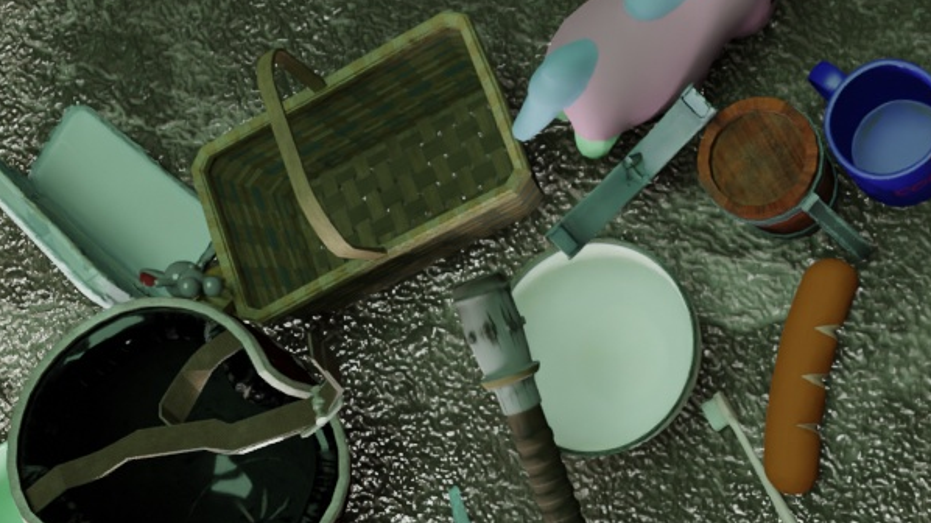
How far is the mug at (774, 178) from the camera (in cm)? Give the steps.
Endpoints: (781, 98), (857, 261)
Physical span ≈ 12.0 cm
Span in the image = √((857 − 781)² + (261 − 98)²) = 180 px
Focal length ≈ 1430 px
Depth = focal length × physical span / span in the image = 1430 × 12.0 / 180 = 95.3 cm
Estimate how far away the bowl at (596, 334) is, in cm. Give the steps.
Endpoints: (588, 243), (640, 444)
Physical span ≈ 14.8 cm
Span in the image = √((640 − 588)² + (444 − 243)²) = 208 px
Depth = focal length × physical span / span in the image = 1430 × 14.8 / 208 = 101.8 cm
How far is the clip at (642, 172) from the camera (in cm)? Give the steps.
Endpoints: (705, 97), (558, 250)
Physical span ≈ 14.2 cm
Span in the image = √((705 − 558)² + (250 − 97)²) = 212 px
Depth = focal length × physical span / span in the image = 1430 × 14.2 / 212 = 95.8 cm
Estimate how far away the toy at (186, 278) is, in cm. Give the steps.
Endpoints: (143, 287), (220, 277)
Physical span ≈ 5.8 cm
Span in the image = √((220 − 143)² + (287 − 277)²) = 78 px
Depth = focal length × physical span / span in the image = 1430 × 5.8 / 78 = 106.3 cm
